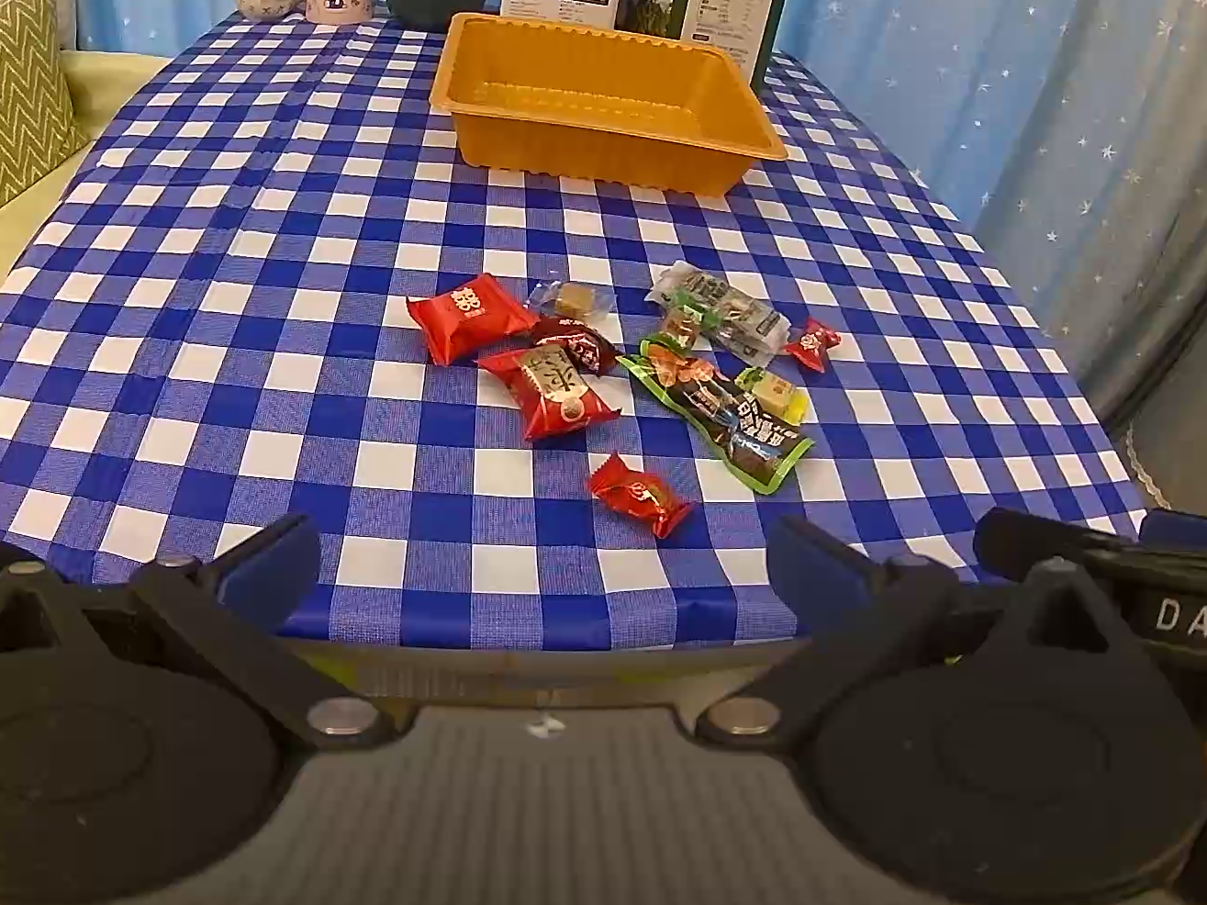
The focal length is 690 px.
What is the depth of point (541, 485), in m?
0.320
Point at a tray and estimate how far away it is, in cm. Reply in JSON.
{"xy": [609, 159], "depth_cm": 50.6}
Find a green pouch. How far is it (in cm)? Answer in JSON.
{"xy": [723, 415], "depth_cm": 34.6}
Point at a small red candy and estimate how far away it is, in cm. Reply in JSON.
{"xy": [637, 494], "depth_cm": 30.1}
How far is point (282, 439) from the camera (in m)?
0.317
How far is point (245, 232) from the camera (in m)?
0.426
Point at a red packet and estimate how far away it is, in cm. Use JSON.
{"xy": [557, 392], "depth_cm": 32.8}
